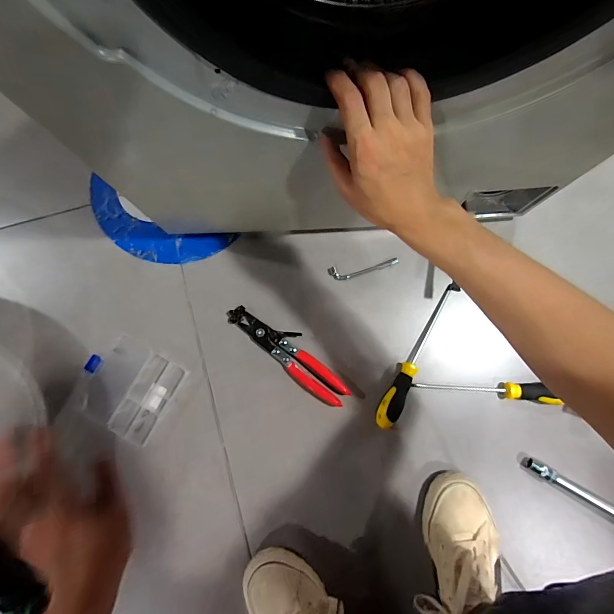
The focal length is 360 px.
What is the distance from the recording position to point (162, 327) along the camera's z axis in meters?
0.593

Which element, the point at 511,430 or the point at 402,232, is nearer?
the point at 402,232

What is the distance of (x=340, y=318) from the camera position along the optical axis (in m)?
0.587

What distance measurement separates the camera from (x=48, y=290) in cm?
60.5

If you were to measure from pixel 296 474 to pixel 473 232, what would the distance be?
430 millimetres

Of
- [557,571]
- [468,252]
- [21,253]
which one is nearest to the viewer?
[468,252]

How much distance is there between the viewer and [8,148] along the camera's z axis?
2.251ft

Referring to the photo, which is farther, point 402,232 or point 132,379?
point 132,379

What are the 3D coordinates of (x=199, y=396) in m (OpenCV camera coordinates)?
(-0.164, 0.135, 0.572)

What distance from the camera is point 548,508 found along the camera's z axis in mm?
531

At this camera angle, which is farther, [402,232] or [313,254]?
[313,254]

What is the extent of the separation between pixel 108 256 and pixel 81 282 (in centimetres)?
6.1

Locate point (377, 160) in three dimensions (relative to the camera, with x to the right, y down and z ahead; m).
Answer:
(0.060, -0.123, 0.295)

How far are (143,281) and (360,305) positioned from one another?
0.358m

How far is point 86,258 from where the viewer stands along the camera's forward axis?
61.2 cm

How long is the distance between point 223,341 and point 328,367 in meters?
0.171

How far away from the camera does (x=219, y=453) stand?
1.851 feet

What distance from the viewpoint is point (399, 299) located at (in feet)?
1.938

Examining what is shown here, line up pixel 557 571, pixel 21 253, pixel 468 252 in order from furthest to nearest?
pixel 21 253 → pixel 557 571 → pixel 468 252

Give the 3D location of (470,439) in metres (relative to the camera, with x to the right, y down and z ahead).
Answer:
(0.253, 0.202, 0.562)

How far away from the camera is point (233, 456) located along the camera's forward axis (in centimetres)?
56.4

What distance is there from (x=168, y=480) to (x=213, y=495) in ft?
0.228

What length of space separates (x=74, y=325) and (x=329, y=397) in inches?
16.64
